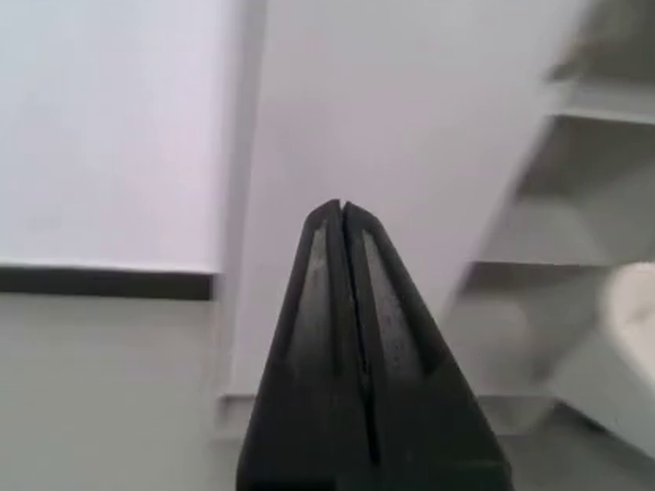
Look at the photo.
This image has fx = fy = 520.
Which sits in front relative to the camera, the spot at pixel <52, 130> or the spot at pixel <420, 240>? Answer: spot at pixel <420, 240>
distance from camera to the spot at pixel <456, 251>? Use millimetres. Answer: 400
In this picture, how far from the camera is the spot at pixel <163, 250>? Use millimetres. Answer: 608
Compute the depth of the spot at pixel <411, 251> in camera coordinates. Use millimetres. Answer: 390
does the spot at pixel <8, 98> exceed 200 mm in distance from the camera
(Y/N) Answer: Y
